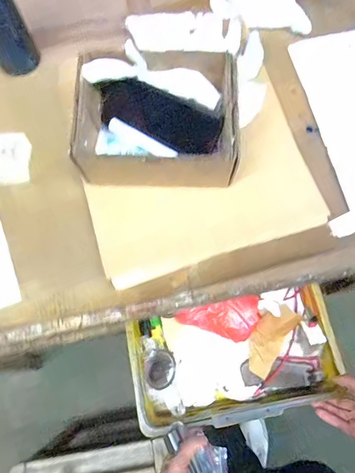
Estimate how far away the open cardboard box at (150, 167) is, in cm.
49.4
